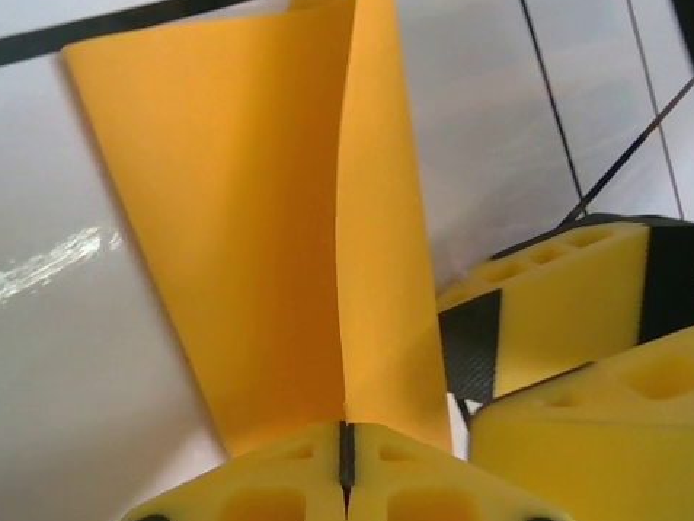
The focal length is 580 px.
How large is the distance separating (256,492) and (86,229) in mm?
51

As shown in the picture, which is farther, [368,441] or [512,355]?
[512,355]

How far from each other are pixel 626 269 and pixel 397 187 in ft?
0.230

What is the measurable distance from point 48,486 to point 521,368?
0.341 ft

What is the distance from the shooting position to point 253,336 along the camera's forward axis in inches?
4.26

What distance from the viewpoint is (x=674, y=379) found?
87mm

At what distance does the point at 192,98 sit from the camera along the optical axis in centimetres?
10.4

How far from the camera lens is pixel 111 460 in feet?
0.308

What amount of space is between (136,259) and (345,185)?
0.038 metres

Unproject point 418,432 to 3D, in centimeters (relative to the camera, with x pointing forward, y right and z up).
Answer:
(10.9, 1.3, -3.2)

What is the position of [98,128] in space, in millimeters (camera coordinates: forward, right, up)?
(94, -41, 22)

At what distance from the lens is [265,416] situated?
11.0 centimetres

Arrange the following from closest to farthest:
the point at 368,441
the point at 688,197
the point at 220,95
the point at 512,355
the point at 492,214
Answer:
the point at 368,441
the point at 220,95
the point at 512,355
the point at 492,214
the point at 688,197

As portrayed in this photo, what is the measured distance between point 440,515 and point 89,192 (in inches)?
2.83

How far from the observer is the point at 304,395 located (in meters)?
0.112

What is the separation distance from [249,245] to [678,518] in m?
0.078

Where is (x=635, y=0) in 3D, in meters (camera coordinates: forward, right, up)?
(0.266, 0.135, 0.122)

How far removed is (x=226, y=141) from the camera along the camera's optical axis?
106mm

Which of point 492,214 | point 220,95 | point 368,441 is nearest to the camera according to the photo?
point 368,441

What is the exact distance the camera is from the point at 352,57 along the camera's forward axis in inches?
4.05

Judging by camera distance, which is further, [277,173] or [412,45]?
[412,45]

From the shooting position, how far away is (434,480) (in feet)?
0.236

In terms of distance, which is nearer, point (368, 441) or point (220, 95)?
point (368, 441)
